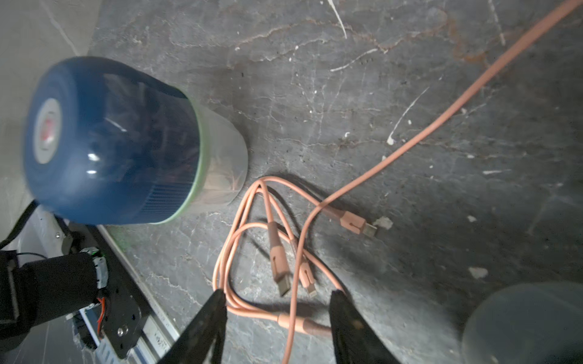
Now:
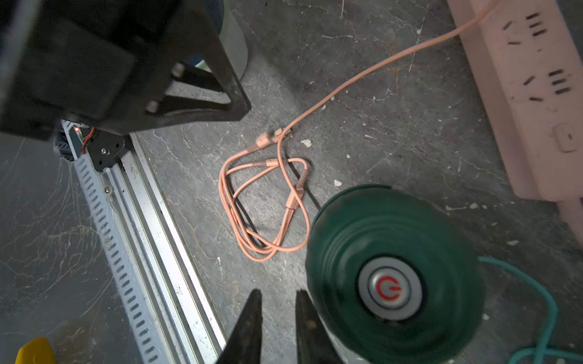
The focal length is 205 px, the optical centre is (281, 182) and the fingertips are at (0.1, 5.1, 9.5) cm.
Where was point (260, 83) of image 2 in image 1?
[275, 167]
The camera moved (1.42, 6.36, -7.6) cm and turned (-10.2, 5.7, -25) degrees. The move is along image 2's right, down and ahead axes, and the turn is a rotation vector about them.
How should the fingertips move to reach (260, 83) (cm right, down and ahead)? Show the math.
In image 1: (275, 167)
Lens distortion: small, but non-square pixels can throw off triangulation
Depth ≈ 23.8 cm
Right of the camera ≈ -2.3 cm
Down from the camera ≈ -10.7 cm
Offset = (right, down, depth) - fingertips = (-2.3, -10.7, 23.8) - (0.1, 5.1, 9.5) = (-2.4, -15.8, 14.3) cm
Between the fingers? no
